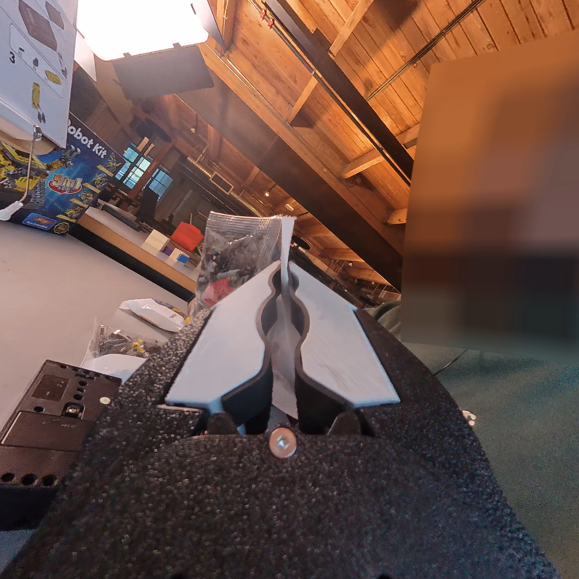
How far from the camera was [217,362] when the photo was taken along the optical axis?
75 millimetres

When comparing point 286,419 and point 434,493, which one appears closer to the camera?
point 434,493

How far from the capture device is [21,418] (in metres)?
0.141

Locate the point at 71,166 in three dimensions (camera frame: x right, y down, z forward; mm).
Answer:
(-413, -233, 460)

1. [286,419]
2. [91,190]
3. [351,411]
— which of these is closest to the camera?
[351,411]

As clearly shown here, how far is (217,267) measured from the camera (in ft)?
0.604

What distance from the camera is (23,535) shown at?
119 millimetres

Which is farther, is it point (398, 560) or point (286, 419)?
point (286, 419)

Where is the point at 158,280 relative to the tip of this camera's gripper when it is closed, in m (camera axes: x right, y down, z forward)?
(-0.365, -0.012, 0.525)

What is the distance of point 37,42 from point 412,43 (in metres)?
3.165

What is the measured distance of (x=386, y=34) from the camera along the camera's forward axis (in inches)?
90.04

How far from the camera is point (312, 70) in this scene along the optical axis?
254.1 centimetres

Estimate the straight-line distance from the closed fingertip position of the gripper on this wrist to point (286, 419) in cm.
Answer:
32.7

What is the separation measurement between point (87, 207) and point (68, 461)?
598mm

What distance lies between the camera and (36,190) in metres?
0.436

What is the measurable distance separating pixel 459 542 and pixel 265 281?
0.312 feet

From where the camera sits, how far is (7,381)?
182 millimetres

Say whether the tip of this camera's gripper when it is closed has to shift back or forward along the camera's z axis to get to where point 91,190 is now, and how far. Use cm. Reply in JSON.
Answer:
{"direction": "forward", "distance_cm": 37.3}

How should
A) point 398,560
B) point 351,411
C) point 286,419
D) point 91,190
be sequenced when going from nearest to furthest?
1. point 398,560
2. point 351,411
3. point 286,419
4. point 91,190

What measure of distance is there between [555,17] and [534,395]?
286.7cm

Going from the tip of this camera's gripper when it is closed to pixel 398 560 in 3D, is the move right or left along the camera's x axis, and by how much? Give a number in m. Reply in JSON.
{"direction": "right", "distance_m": 0.017}

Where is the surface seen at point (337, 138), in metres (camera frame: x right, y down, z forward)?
(0.773, -2.410, 3.880)

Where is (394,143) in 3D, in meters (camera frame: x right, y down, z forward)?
(1.211, -1.687, 2.799)

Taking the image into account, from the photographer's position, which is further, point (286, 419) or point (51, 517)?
point (286, 419)

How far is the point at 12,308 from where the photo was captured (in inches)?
9.91

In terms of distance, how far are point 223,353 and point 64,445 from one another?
0.146 metres

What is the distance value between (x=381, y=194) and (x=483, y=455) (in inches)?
195.32
